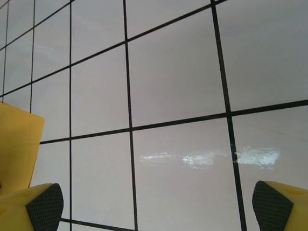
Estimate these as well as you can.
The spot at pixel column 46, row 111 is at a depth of 30.9 cm.
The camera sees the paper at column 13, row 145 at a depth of 35.2 cm.
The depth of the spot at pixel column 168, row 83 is 20.4 cm.
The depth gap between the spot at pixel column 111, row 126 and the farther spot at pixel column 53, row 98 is 6.7 cm.
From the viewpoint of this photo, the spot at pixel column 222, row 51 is 17.9 cm away.
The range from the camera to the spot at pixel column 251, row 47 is 16.7 cm.
